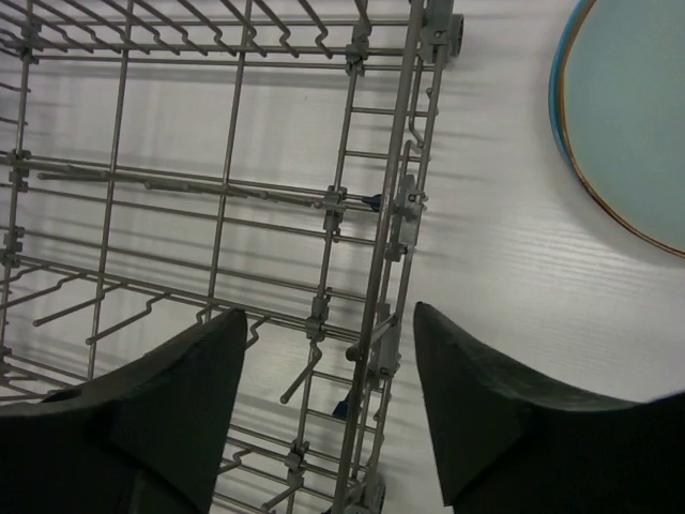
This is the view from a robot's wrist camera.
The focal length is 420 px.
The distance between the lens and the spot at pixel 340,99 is 13 inches.
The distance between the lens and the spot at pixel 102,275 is 15 inches.
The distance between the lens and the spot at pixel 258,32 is 13 inches.
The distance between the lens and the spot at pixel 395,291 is 12 inches.
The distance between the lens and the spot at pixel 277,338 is 13 inches.
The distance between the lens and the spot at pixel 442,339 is 4 inches.
